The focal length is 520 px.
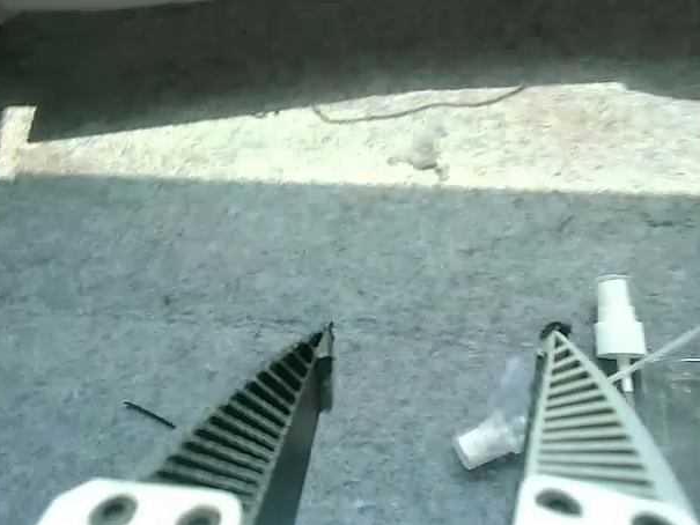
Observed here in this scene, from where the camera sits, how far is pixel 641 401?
25.0cm

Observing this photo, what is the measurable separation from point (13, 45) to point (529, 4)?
18.03 inches

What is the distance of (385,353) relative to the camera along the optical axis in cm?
28.9

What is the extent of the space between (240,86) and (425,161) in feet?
0.536

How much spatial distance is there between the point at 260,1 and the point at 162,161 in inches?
6.43

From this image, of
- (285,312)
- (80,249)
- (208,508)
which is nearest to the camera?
(208,508)

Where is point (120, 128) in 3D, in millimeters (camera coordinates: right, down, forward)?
(-178, -104, 411)

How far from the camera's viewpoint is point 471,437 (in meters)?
0.249

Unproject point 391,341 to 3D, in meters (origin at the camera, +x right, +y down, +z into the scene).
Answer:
(0.023, 0.044, 0.291)

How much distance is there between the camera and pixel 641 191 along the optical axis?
0.292m

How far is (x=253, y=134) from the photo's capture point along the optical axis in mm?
377

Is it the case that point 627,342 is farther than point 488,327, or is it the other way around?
point 488,327

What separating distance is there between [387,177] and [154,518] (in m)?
0.283

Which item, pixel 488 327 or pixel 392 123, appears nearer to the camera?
pixel 488 327

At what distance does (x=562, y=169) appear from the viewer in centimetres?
30.9

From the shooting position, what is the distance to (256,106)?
0.387m

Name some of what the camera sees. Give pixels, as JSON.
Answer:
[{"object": "thin cable", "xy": [432, 104]}]

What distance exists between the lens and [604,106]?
0.320 m
